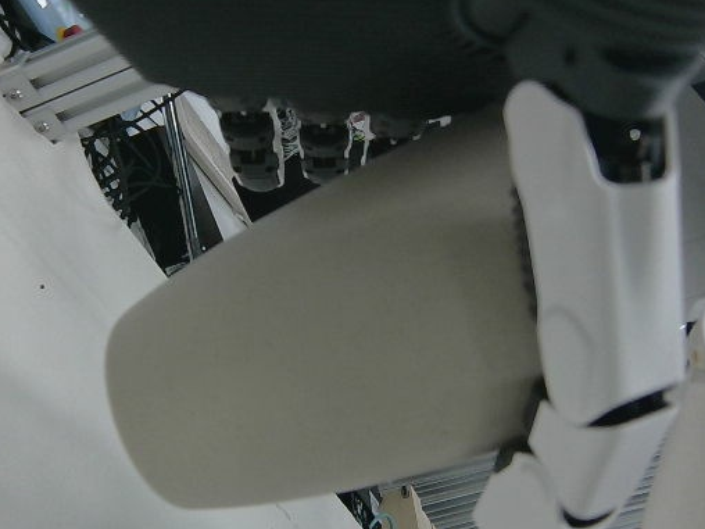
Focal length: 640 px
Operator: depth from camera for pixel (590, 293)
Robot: Roughly 81 mm.
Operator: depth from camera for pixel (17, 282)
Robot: Roughly 440 mm.
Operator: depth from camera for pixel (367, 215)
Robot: Roughly 112 mm.
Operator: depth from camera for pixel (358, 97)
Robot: Roughly 96 mm.
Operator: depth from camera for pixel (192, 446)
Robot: Roughly 126 mm.
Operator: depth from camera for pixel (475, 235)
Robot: Roughly 106 mm.
